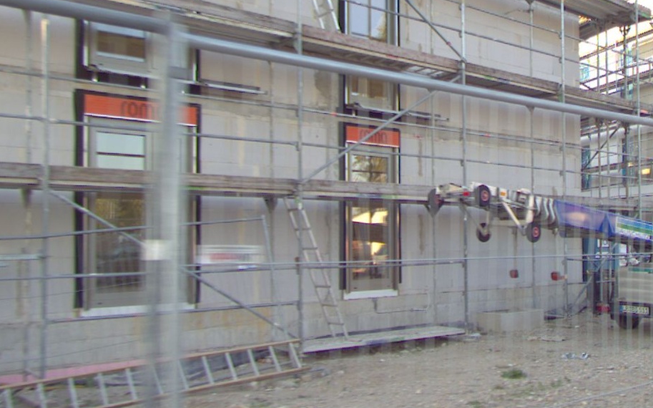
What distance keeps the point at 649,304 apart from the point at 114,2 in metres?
10.7

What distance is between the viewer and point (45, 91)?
8.85 metres

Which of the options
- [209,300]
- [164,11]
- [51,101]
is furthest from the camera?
[209,300]

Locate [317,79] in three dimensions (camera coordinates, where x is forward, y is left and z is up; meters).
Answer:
(11.03, 0.11, 1.83)

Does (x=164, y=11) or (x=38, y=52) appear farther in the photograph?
(x=38, y=52)

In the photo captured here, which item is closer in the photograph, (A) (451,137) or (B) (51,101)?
(B) (51,101)

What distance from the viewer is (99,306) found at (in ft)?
29.7

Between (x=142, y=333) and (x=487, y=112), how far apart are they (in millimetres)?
7352

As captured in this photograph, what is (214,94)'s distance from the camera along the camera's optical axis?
33.0 ft

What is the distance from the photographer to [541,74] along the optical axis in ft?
40.6

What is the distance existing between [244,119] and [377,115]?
1901mm

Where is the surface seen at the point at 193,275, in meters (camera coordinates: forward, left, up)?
(9.61, 1.74, -0.92)

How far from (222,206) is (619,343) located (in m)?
6.10

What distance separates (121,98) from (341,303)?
14.2 feet

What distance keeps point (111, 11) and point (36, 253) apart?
734cm

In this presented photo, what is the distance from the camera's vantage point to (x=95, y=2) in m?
1.68

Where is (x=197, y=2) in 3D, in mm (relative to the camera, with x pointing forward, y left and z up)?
(1716, 299, 455)

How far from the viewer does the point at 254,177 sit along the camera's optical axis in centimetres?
902

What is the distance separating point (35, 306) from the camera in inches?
334

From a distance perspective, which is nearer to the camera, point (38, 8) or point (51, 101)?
point (38, 8)

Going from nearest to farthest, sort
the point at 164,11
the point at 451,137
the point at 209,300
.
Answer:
the point at 164,11
the point at 209,300
the point at 451,137

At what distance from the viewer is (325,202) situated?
36.2 feet

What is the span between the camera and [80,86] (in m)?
9.06
